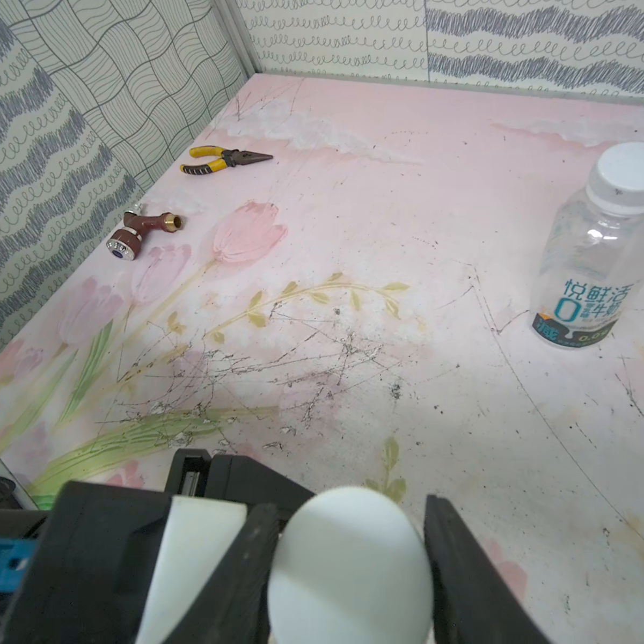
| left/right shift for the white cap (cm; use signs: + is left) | -16.1 |
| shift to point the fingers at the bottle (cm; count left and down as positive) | [-16.2, -2.8] |
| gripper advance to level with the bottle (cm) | 16.3 |
